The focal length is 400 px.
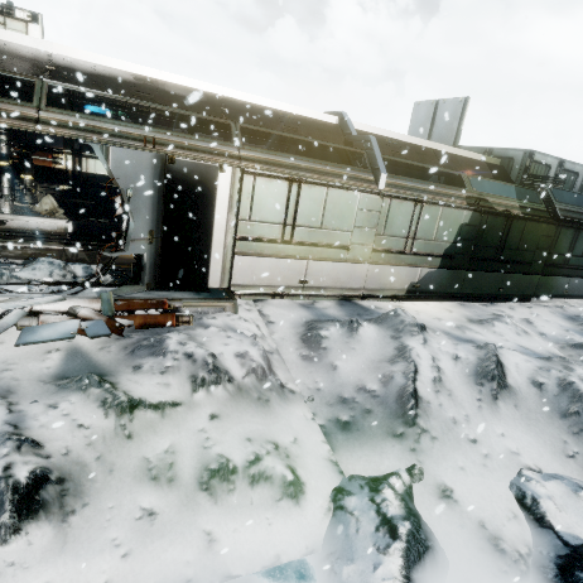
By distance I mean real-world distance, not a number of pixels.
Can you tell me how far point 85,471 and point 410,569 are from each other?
12.4 feet

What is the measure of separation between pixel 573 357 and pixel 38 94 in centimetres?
1331

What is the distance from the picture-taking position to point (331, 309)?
32.3 feet

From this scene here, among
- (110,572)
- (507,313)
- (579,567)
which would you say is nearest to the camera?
(110,572)

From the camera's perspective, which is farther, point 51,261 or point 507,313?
point 507,313

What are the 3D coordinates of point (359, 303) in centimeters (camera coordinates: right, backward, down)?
(183, -1067, 32)

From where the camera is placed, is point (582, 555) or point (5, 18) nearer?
point (582, 555)

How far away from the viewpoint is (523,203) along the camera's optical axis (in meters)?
12.8

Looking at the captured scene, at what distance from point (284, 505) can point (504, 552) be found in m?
2.82

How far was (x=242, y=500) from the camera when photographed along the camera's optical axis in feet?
16.0

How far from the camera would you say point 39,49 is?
29.7 ft

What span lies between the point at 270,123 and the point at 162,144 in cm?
353

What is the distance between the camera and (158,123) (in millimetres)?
14396

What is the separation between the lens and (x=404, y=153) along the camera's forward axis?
494 inches

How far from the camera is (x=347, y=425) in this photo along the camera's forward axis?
6.45 meters

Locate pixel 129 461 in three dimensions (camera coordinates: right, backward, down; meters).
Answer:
(-1.88, -4.85, 1.99)

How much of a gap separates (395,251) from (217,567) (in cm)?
840

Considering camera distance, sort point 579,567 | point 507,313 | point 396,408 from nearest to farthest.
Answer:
point 579,567
point 396,408
point 507,313

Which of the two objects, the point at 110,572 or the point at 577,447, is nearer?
the point at 110,572

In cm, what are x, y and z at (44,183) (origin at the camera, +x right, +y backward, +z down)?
(-841, -1462, -370)

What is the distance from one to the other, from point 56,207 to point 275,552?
1371cm

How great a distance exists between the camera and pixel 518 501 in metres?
5.64

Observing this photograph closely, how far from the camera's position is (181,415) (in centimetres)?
549
